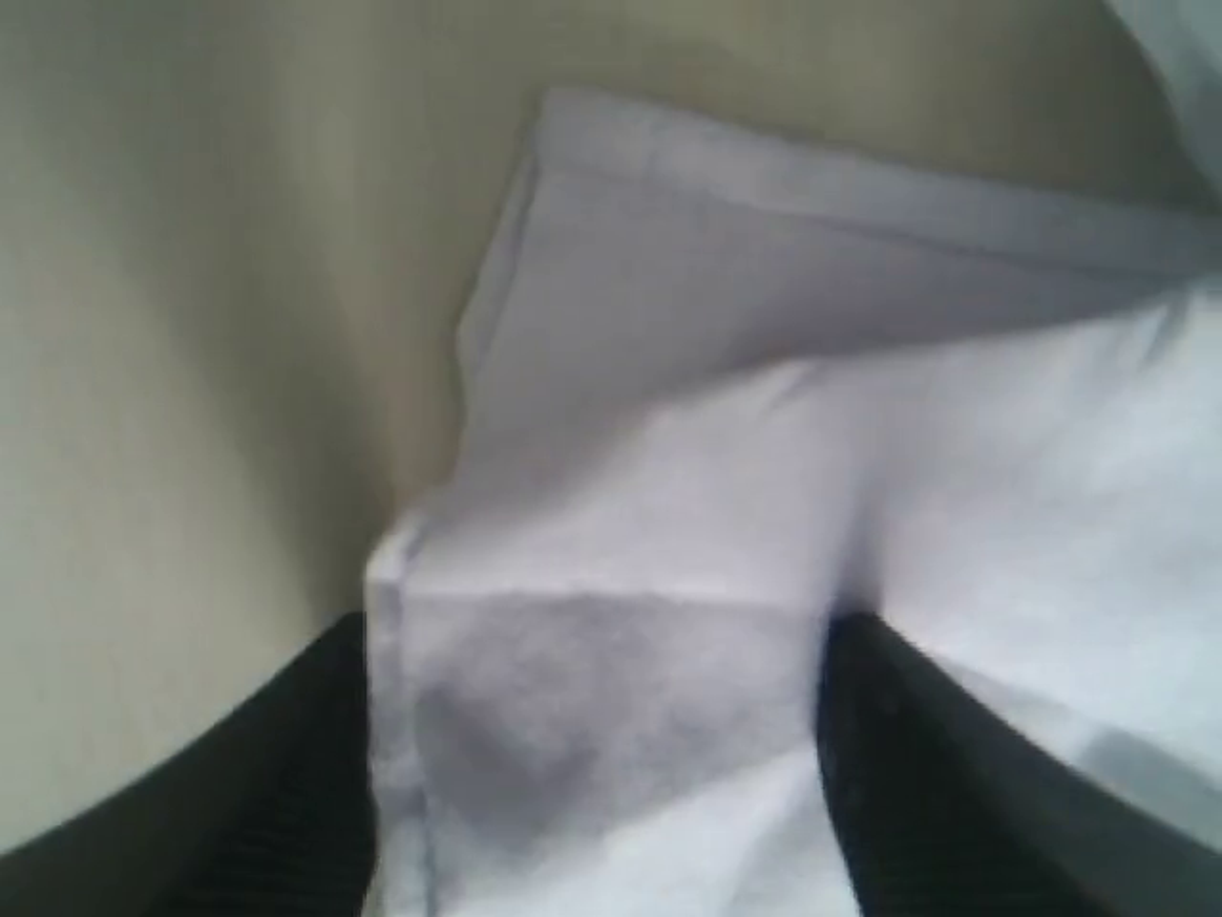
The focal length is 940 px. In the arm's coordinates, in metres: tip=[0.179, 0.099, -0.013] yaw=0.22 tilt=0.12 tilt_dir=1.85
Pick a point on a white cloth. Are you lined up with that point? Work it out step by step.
White cloth: pixel (596, 616)
Going straight down, the gripper lands at: (604, 670)
Gap right in the picture ~ -0.001 m
Gap up in the picture ~ 0.008 m
Picture right, in the arm's axes = (cos(yaw), sin(yaw)) = (cos(0.22), sin(0.22)) = (0.976, 0.218)
Picture up, in the arm's axes = (-sin(yaw), cos(yaw)) = (-0.218, 0.976)
Move = gap right * picture right + gap up * picture up = -0.001 * (0.976, 0.218) + 0.008 * (-0.218, 0.976) = (-0.003, 0.008) m
Goal = tip + move = (0.179, 0.099) + (-0.003, 0.008) = (0.176, 0.107) m
Distance to move = sqrt((-0.003)**2 + 0.008**2) = 0.009 m
Lined up (within 0.02 m)? 0.009 < 0.02, so yes
